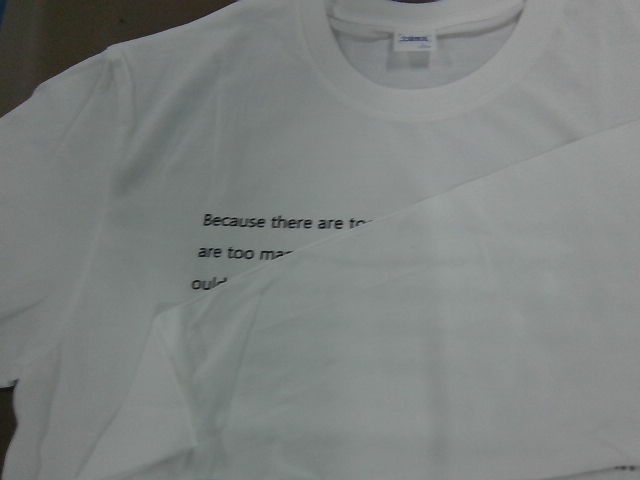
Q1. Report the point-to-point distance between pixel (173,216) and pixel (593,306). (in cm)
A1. 28.6 cm

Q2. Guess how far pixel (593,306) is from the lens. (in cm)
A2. 28.4 cm

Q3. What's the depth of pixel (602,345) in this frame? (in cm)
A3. 27.8 cm

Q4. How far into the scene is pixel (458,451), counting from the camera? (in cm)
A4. 27.3 cm

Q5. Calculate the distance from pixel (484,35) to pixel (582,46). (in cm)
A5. 6.8 cm

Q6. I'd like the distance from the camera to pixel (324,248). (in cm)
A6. 31.6 cm

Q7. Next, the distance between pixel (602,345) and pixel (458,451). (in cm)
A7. 10.8 cm

